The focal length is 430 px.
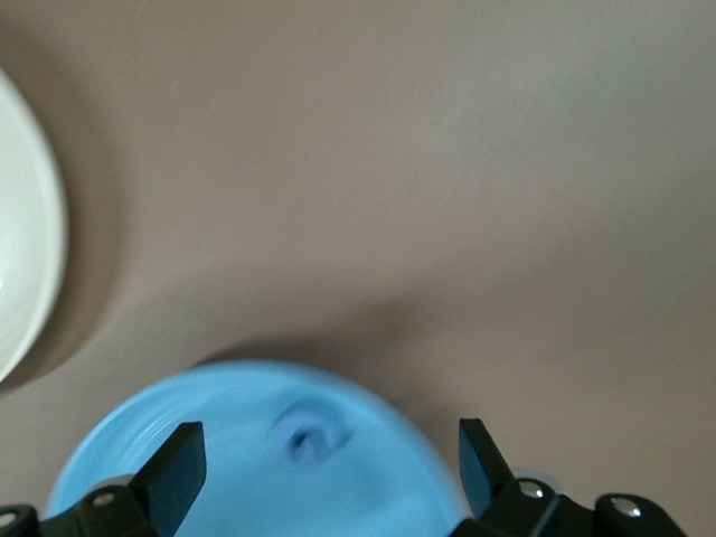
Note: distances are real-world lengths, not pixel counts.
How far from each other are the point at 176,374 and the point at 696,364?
25.8 centimetres

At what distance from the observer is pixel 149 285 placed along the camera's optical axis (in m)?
0.215

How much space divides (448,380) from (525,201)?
0.310 ft

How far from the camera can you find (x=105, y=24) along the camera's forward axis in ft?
0.668

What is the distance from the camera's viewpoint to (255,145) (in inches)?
8.14

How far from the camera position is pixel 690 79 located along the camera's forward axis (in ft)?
0.644

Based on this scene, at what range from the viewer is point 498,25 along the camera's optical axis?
197 mm

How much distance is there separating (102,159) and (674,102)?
0.891 ft

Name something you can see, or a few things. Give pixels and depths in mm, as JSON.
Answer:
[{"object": "small blue letter", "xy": [305, 433], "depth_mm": 210}]

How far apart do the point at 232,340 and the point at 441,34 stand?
0.582 feet

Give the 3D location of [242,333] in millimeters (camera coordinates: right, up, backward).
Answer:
(-59, -32, -216)

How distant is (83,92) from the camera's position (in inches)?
8.15

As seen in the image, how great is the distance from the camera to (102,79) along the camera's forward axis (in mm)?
206

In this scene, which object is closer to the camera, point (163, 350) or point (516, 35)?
point (516, 35)

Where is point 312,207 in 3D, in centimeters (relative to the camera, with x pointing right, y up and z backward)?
(-2.3, 3.0, -20.9)

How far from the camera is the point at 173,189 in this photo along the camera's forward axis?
8.27 inches
